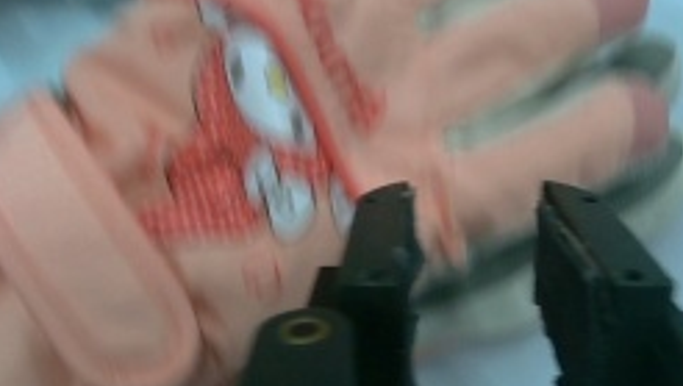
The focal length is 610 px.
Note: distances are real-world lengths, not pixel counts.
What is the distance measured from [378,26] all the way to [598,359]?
10.7 cm

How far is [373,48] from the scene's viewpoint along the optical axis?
154 mm

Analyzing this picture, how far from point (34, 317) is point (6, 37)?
218 mm

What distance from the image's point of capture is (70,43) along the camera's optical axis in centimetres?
28.3

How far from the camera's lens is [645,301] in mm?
68

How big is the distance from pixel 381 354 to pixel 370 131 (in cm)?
7.9

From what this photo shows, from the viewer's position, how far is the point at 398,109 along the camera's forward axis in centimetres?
14.8

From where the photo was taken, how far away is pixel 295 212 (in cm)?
14.1

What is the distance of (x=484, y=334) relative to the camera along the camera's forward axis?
175mm

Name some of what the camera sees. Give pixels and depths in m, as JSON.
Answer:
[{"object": "glove", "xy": [254, 145], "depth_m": 0.146}]

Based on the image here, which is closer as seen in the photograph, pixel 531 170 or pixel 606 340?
pixel 606 340

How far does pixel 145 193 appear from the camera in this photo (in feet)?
0.462

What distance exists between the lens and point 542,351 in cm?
16.9

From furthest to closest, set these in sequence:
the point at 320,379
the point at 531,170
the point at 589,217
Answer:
the point at 531,170 > the point at 589,217 > the point at 320,379

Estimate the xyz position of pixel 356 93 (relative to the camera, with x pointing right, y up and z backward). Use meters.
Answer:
(0.004, 0.024, -0.149)

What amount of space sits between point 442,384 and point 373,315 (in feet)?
0.358

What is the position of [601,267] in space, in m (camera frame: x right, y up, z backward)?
(0.033, -0.010, -0.074)

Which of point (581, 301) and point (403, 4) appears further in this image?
point (403, 4)
